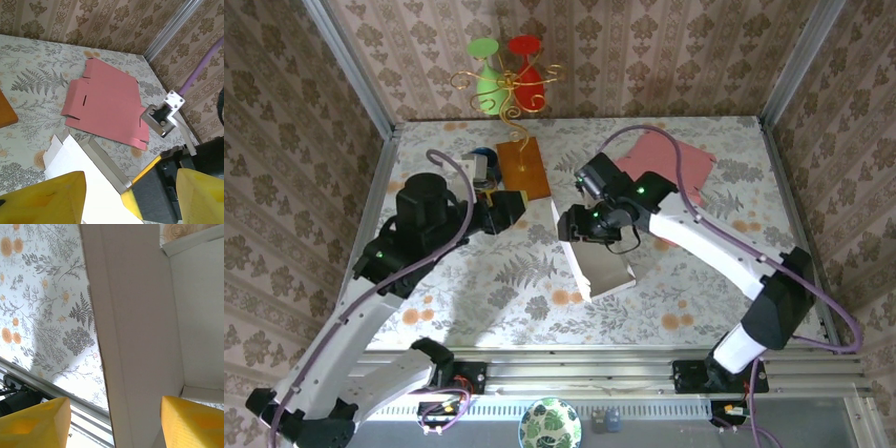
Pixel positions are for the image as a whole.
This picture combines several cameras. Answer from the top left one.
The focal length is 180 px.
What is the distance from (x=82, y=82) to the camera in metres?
0.55

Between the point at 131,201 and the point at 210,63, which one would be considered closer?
the point at 131,201

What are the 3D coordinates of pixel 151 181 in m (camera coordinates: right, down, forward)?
(0.042, 0.072, 0.187)

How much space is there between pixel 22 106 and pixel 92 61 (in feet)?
0.99

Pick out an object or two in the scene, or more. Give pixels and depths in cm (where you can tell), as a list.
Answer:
- flat pink box blank (108,105): 56.4 cm
- white box (99,188)

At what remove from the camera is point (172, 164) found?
183 millimetres

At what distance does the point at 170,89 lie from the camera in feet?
2.92

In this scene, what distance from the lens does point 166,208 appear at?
0.590 ft

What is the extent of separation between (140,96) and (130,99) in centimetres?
10.1

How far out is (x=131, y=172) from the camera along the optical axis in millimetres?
498

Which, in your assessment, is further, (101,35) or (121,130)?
(101,35)

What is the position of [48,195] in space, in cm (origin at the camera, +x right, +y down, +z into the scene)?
(-2.5, 3.3, 7.3)

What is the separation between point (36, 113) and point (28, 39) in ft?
0.91

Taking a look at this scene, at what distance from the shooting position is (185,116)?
83.7 cm

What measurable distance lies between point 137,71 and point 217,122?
16.07 inches

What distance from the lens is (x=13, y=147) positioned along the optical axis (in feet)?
1.30

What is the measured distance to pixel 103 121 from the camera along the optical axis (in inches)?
20.75

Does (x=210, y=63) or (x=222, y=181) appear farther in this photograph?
(x=210, y=63)
